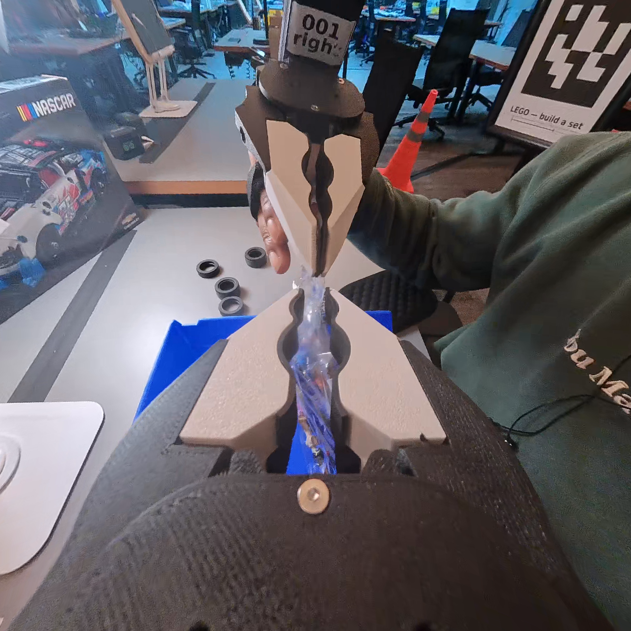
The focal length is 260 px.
sensor-to-point (385, 279) distance (cm): 50.4
closer to camera (point (360, 361) vs point (210, 41)): point (360, 361)
range delta point (77, 6) minus point (591, 342) (cm): 228.8
viewer distance to point (382, 387) (cm): 7.8
